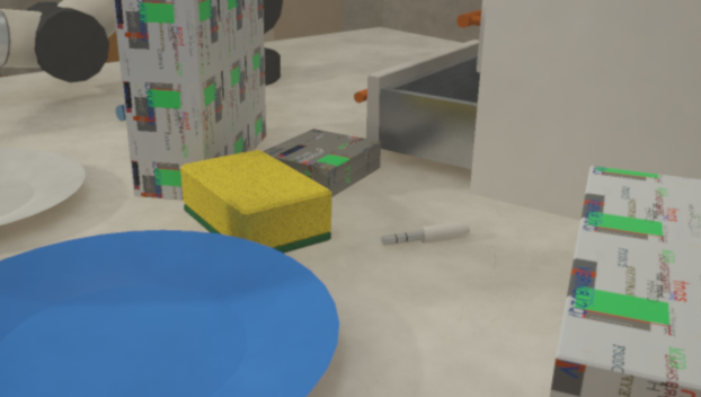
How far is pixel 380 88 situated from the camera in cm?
61.6

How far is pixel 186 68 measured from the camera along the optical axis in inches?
19.98

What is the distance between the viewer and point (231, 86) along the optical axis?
58.3 centimetres

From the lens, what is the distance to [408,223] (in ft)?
1.70

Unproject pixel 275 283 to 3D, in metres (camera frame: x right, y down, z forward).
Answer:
(-0.043, 0.049, 0.407)

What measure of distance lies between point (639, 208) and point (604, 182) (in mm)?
30

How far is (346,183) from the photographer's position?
576 millimetres

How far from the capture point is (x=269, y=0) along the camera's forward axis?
34.19 inches

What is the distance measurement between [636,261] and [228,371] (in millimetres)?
195

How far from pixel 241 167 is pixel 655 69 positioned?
0.29 m

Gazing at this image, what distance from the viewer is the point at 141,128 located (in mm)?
531

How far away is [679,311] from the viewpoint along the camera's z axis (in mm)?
223

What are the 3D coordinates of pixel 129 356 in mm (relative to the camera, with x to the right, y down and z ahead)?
(-111, 80, 354)
